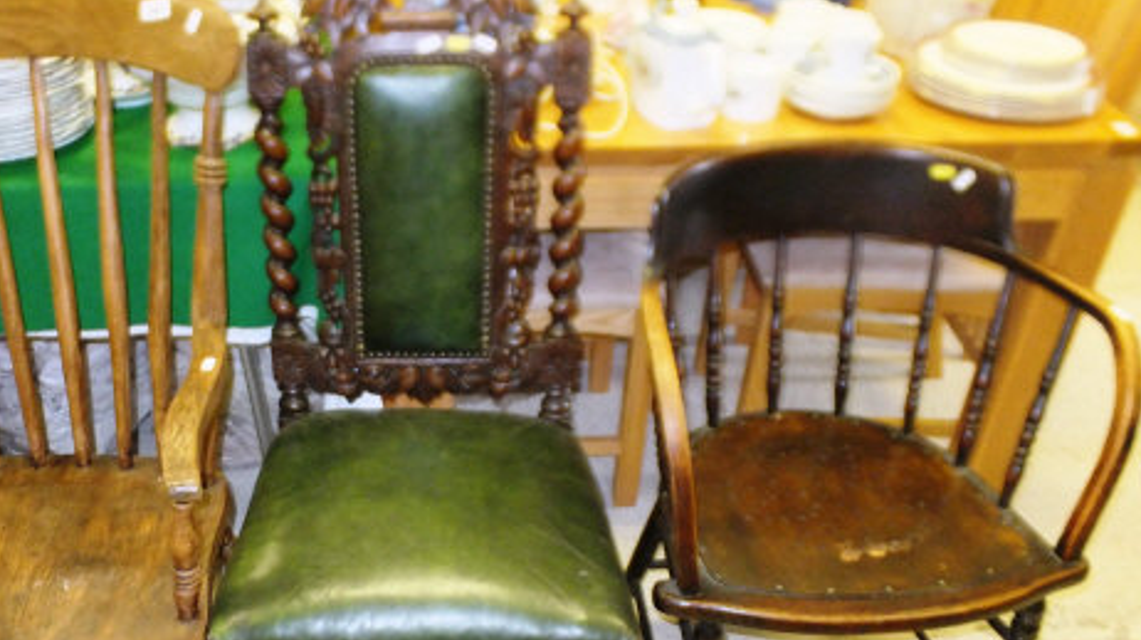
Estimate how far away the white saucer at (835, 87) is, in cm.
180.8
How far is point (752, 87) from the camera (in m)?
1.801
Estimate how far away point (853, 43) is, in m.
1.787
